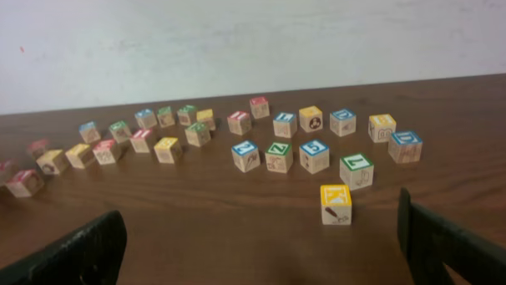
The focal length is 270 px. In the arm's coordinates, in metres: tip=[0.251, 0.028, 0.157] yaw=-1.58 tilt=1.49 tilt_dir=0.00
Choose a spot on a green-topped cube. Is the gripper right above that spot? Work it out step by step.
Green-topped cube: at (356, 170)
Where the gripper would land: below the picture
Gap right in the picture ≈ 0.097 m
Gap up in the picture ≈ 0.193 m
Picture right, in the arm's axes = (cos(yaw), sin(yaw)) = (cos(-1.58), sin(-1.58)) = (-0.009, -1.000)
Picture up, in the arm's axes = (-sin(yaw), cos(yaw)) = (1.000, -0.009)
Move = gap right · picture right + gap up · picture up = 0.097 · (-0.009, -1.000) + 0.193 · (1.000, -0.009) = (0.192, -0.099) m
New position = tip + move = (0.251, 0.028) + (0.192, -0.099) = (0.443, -0.071) m
Length of the move = √(0.192² + (-0.099)²) = 0.216 m
Lined up (within 0.02 m)? 0.216 ≥ 0.02, so no
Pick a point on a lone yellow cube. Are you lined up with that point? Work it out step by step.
Lone yellow cube: at (336, 203)
Where the gripper would land: below the picture
Gap right in the picture ≈ 0.062 m
Gap up in the picture ≈ 0.145 m
Picture right, in the arm's axes = (cos(yaw), sin(yaw)) = (cos(-1.58), sin(-1.58)) = (-0.009, -1.000)
Picture up, in the arm's axes = (-sin(yaw), cos(yaw)) = (1.000, -0.009)
Move = gap right · picture right + gap up · picture up = 0.062 · (-0.009, -1.000) + 0.145 · (1.000, -0.009) = (0.144, -0.063) m
New position = tip + move = (0.251, 0.028) + (0.144, -0.063) = (0.395, -0.035) m
Length of the move = √(0.144² + (-0.063)²) = 0.157 m
Lined up (within 0.02 m)? 0.157 ≥ 0.02, so no
